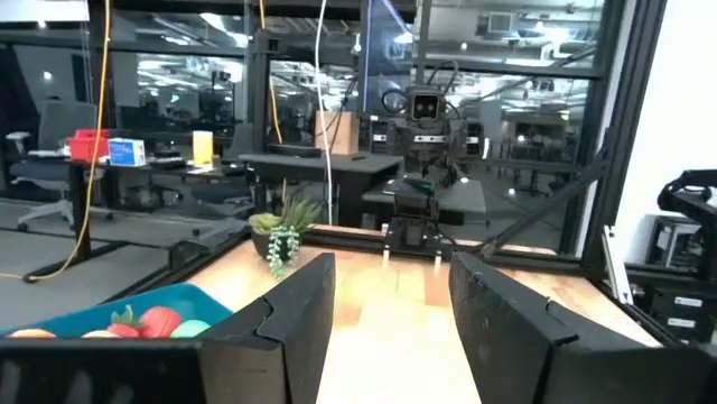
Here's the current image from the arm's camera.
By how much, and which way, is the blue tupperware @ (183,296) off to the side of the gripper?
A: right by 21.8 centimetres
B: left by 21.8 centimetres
B

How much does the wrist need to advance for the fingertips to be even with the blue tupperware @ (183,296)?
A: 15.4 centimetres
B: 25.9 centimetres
B

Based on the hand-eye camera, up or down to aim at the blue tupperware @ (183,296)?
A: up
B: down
B

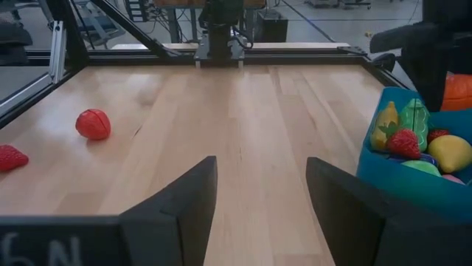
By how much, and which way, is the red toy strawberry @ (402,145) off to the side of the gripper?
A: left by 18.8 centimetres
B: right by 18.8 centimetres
B

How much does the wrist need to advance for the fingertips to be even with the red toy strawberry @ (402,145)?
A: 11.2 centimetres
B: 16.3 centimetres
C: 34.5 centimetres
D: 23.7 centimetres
B

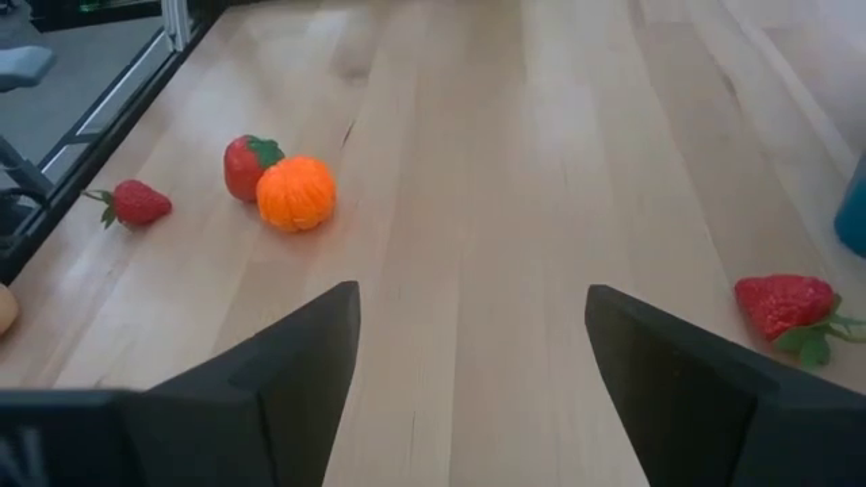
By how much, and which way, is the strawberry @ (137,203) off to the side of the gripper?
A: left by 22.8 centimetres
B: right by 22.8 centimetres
A

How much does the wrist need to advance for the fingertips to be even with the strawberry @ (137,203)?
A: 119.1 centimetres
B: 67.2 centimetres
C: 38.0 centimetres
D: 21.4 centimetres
D

